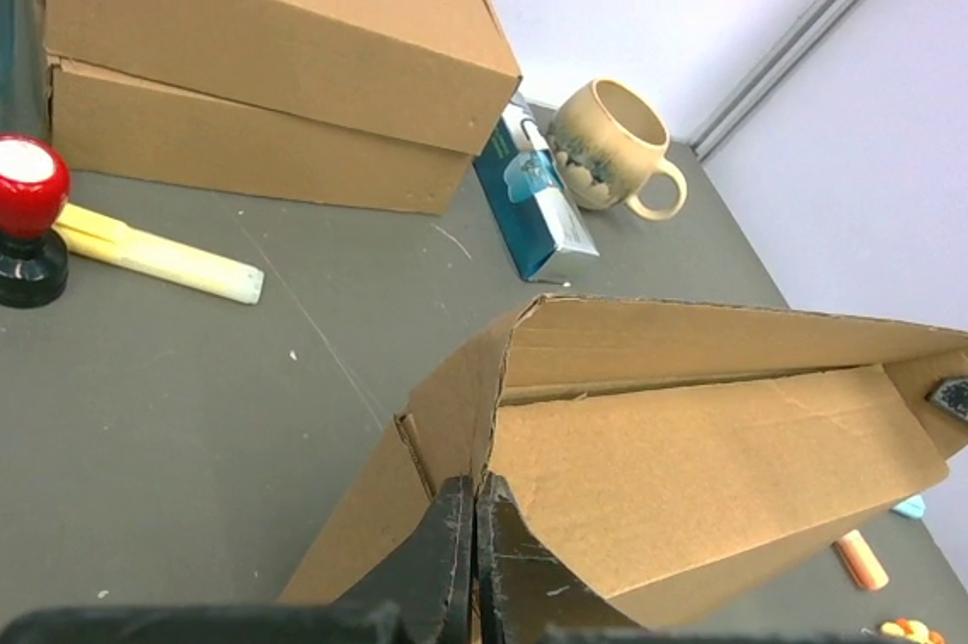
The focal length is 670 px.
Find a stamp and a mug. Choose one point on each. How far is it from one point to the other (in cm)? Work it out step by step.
Stamp: pixel (17, 212), depth ≈ 27.4 cm
Mug: pixel (617, 145), depth ≈ 54.9 cm
Gap across the image ≈ 33.8 cm
Depth gap = 54.9 − 27.4 = 27.5 cm
Distance = √(gap across the image² + depth gap²) = √(33.8² + 27.5²) = 43.6 cm
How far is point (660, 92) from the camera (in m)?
0.776
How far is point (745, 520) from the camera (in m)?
0.208
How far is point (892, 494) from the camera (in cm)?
25.7
